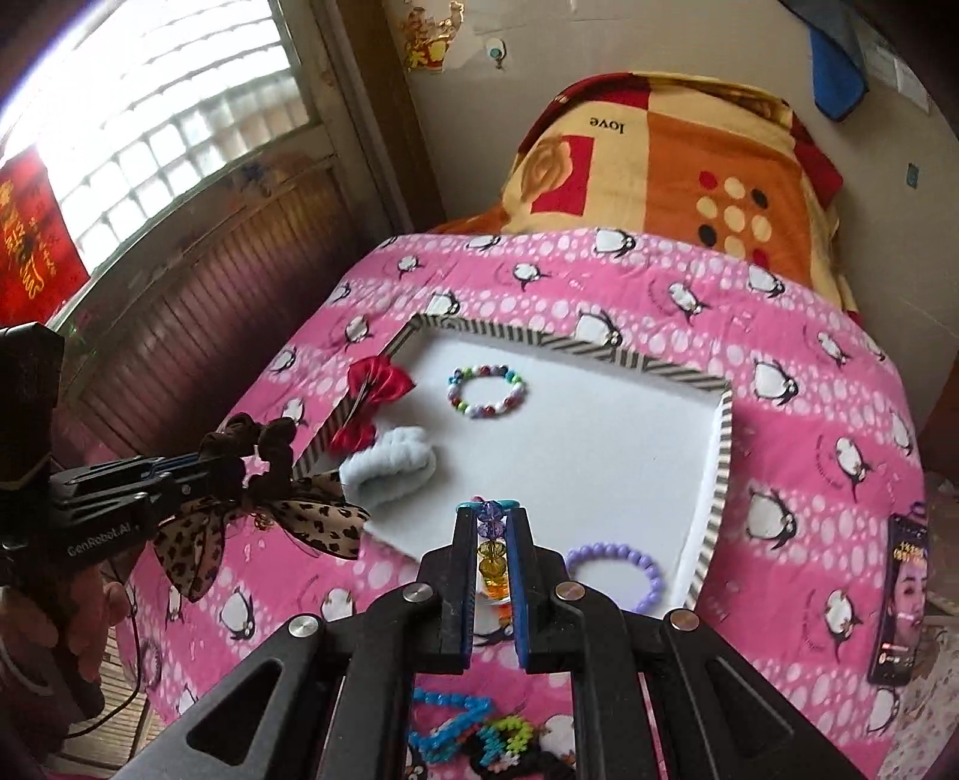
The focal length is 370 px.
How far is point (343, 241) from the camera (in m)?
0.646
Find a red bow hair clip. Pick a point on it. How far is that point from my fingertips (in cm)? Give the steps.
Where the fingertips would meet: at (485, 527), depth ≈ 12.9 cm
Red bow hair clip: at (374, 383), depth ≈ 32.2 cm
Ahead = object depth − fingertip depth = 32.2 − 12.9 = 19.3 cm
Right of the fingertips ≈ -9.8 cm
Down from the fingertips ≈ -7.5 cm
Straight-line distance = √(ahead² + right² + down²) = √(19.3² + (-9.8)² + (-7.5)²) = 22.9 cm
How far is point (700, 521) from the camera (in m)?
0.231
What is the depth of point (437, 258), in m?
0.503
